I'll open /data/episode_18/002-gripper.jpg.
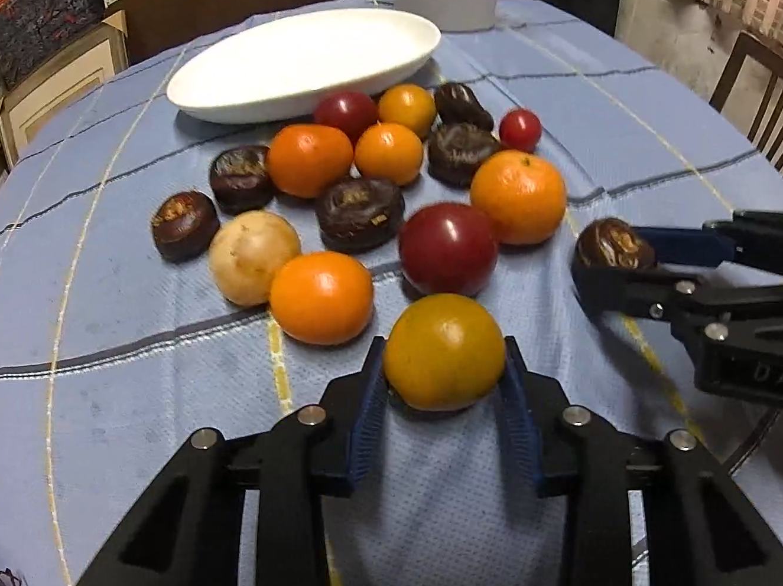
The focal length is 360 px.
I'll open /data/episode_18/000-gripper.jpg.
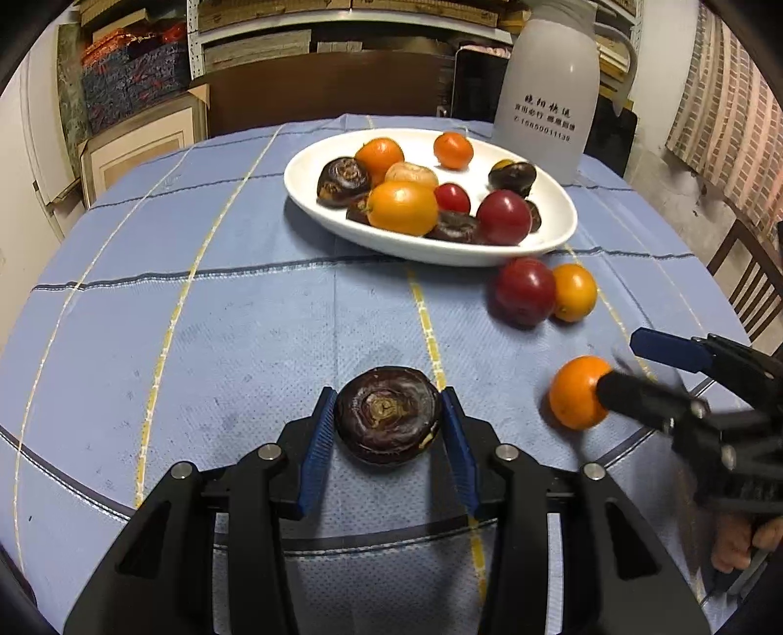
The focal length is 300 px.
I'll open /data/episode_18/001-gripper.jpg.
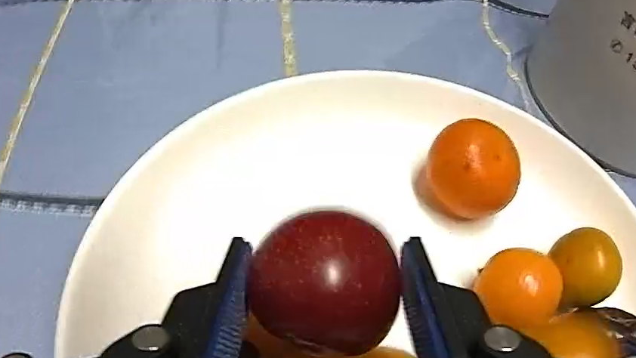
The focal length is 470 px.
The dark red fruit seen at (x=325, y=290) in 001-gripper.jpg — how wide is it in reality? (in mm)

36 millimeters

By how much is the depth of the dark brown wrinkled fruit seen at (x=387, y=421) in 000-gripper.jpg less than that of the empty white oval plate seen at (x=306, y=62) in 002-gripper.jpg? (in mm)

204 millimeters

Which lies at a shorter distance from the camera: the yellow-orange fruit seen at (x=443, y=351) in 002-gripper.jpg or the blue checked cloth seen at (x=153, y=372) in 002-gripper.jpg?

the yellow-orange fruit

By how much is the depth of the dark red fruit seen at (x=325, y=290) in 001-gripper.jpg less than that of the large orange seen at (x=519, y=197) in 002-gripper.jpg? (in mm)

57 millimeters

